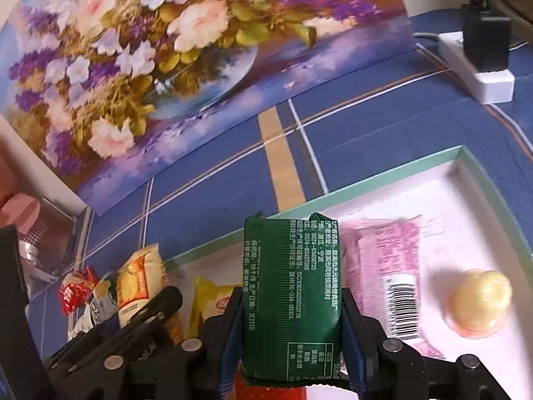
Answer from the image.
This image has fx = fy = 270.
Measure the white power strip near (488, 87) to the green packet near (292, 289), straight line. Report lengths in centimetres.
about 26.5 centimetres
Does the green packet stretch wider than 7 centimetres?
no
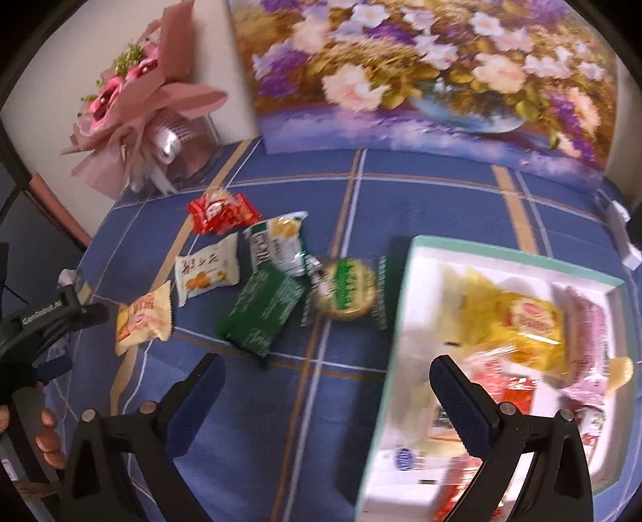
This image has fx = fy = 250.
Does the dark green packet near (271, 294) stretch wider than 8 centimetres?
no
